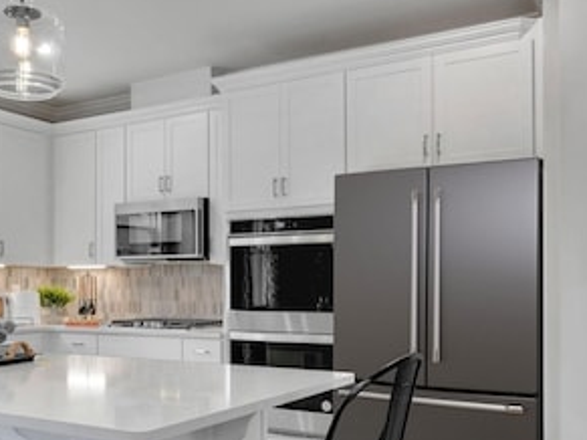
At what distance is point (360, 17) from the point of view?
4.25 meters

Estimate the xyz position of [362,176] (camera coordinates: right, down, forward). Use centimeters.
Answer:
(35, -22, 380)

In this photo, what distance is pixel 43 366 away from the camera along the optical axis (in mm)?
2463

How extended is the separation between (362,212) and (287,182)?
671mm

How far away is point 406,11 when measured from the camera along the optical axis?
165 inches

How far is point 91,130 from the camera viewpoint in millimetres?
5358

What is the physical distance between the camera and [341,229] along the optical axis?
12.6 ft

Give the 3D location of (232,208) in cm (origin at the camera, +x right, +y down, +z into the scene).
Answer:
(-38, -6, 442)

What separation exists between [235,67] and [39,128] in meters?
1.65

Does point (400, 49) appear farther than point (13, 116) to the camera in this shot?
No

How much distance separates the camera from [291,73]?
4313mm

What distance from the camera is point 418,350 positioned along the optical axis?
3.52 meters

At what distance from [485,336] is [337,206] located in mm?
1016

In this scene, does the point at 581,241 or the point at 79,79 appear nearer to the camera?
the point at 581,241

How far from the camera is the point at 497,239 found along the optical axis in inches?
135

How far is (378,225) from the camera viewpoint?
373 cm

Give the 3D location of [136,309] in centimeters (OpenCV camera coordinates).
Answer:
(-123, 70, 547)

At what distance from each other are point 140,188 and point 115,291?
0.96 meters

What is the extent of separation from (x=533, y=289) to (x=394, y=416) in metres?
1.86

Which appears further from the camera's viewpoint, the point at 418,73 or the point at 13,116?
the point at 13,116

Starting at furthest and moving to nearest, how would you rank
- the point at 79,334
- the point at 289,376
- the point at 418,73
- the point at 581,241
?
the point at 79,334
the point at 418,73
the point at 581,241
the point at 289,376

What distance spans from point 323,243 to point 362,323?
0.57 metres

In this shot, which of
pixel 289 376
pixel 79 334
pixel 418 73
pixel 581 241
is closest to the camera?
pixel 289 376
